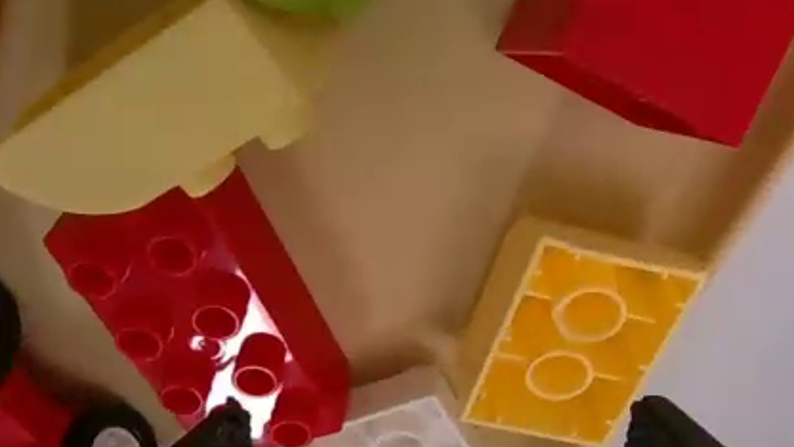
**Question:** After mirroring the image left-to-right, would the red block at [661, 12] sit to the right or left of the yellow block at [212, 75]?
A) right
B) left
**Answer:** B

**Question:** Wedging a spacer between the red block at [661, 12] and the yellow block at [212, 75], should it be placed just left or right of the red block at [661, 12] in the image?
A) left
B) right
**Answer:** A

